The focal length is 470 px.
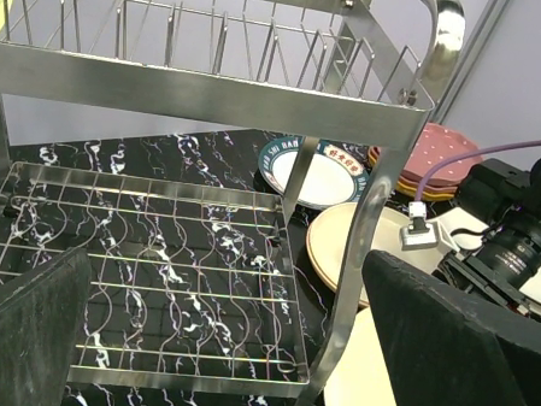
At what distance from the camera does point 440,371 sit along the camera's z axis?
0.330 feet

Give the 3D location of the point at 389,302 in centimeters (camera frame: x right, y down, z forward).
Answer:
(3.2, 2.7, 13.1)

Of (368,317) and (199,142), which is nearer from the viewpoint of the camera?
(368,317)

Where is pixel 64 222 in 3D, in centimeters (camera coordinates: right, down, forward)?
(-28.8, 2.7, 63.7)

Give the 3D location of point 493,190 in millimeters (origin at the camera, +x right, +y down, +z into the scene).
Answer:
(256, -14, 559)

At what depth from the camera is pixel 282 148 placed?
0.871 m

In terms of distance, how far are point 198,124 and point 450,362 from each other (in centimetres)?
80.3

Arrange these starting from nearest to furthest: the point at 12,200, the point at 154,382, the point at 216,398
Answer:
the point at 154,382, the point at 216,398, the point at 12,200

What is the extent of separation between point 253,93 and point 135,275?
1.315ft

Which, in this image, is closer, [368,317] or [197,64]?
[368,317]

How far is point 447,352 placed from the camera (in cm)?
9.7

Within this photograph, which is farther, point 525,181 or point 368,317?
point 368,317

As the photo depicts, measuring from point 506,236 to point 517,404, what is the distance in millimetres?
519

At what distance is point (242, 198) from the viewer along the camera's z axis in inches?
26.71

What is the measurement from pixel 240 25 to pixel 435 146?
44.2cm

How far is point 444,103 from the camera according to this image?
108.7 centimetres

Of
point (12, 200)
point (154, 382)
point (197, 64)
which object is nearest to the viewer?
point (154, 382)

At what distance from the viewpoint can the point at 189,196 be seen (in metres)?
0.720

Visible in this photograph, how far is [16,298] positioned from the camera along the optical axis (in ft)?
0.310

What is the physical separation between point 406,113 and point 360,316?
1.296 feet

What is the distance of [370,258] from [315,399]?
15.29 inches

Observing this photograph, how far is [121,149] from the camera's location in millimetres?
786

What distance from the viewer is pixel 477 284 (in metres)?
0.507
